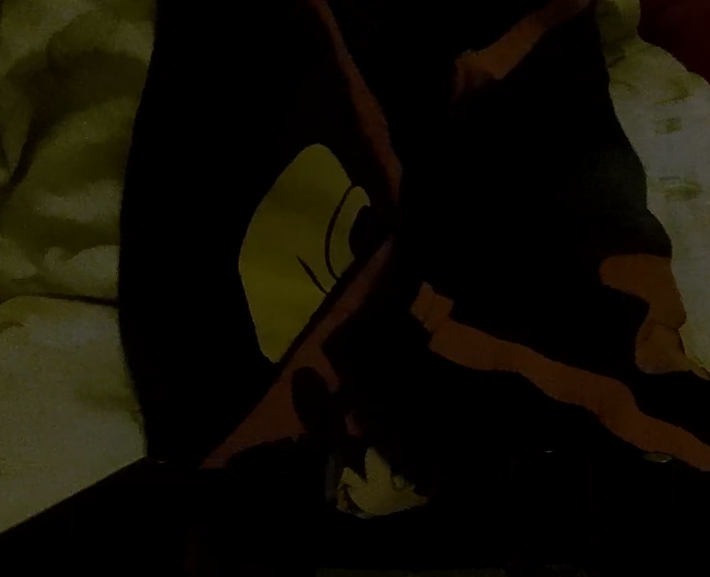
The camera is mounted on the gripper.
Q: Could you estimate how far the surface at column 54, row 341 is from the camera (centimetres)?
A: 15.1 centimetres, roughly.
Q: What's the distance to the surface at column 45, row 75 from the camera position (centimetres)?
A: Close to 15.0 centimetres.
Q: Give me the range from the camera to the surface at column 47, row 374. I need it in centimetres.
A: Looks like 14.3 centimetres.
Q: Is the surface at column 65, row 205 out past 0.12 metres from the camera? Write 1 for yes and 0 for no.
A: 1
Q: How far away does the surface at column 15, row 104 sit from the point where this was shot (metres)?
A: It's 0.153 metres away.
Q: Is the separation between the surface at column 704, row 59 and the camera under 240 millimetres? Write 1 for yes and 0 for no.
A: 0
